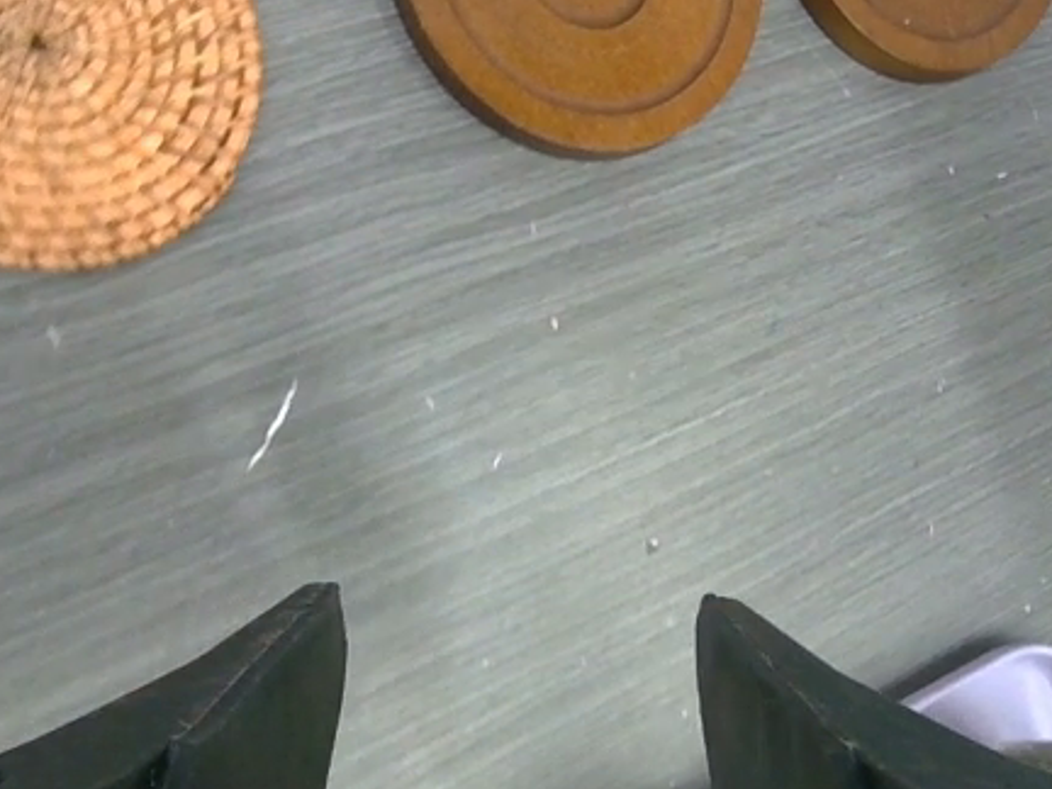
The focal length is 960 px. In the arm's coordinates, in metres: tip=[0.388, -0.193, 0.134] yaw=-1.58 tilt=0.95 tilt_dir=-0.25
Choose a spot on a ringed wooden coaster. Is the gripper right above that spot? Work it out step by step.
Ringed wooden coaster: pixel (592, 32)
Where the gripper would land: (383, 574)
Offset right in the image ≈ 0.053 m
Offset up in the image ≈ 0.150 m
Image right, in the arm's axes = (cos(yaw), sin(yaw)) = (cos(-1.58), sin(-1.58)) = (-0.009, -1.000)
Image up, in the arm's axes = (-sin(yaw), cos(yaw)) = (1.000, -0.009)
Move = offset right * image right + offset up * image up = 0.053 * (-0.009, -1.000) + 0.150 * (1.000, -0.009) = (0.150, -0.054) m
Goal = tip + move = (0.388, -0.193) + (0.150, -0.054) = (0.538, -0.247) m
Length of the move = sqrt(0.150^2 + (-0.054)^2) = 0.159 m
Lined up (within 0.02 m)? 0.159 >= 0.02, so no
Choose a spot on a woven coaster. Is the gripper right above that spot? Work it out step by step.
Woven coaster: pixel (25, 88)
Where the gripper would land: (383, 574)
Offset right in the image ≈ -0.088 m
Offset up in the image ≈ 0.114 m
Image right, in the arm's axes = (cos(yaw), sin(yaw)) = (cos(-1.58), sin(-1.58)) = (-0.009, -1.000)
Image up, in the arm's axes = (-sin(yaw), cos(yaw)) = (1.000, -0.009)
Move = offset right * image right + offset up * image up = -0.088 * (-0.009, -1.000) + 0.114 * (1.000, -0.009) = (0.115, 0.087) m
Goal = tip + move = (0.388, -0.193) + (0.115, 0.087) = (0.503, -0.106) m
Length of the move = sqrt(0.115^2 + 0.087^2) = 0.144 m
Lined up (within 0.02 m)? 0.144 >= 0.02, so no
